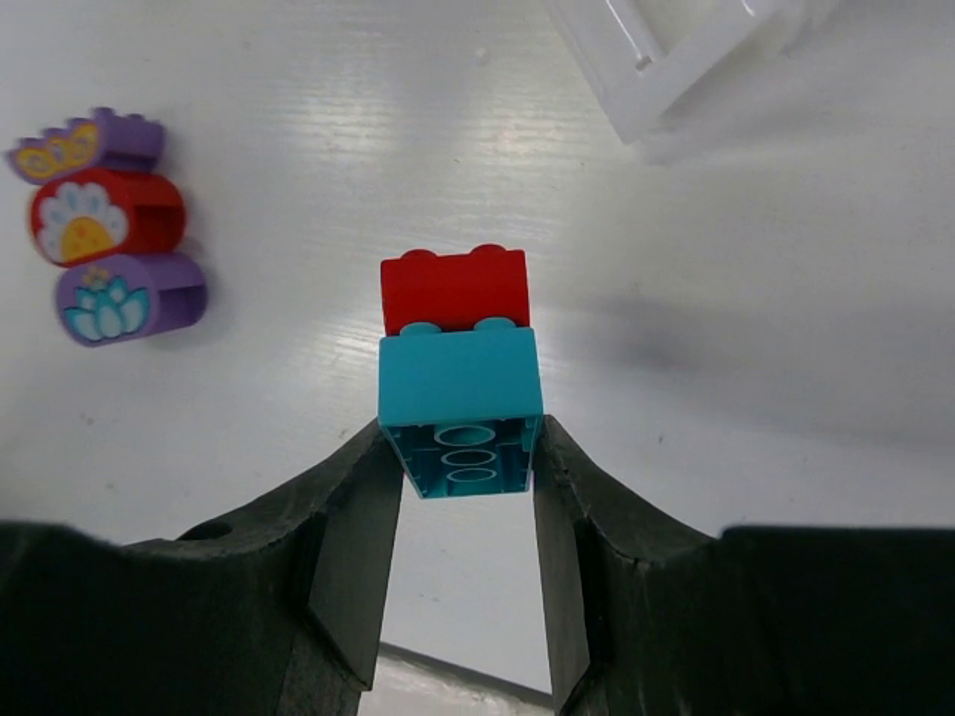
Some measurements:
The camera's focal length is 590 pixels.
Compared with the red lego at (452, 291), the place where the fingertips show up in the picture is lower.
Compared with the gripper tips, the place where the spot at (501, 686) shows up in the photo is lower.
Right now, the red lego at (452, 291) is 4.0 cm from the gripper tips.
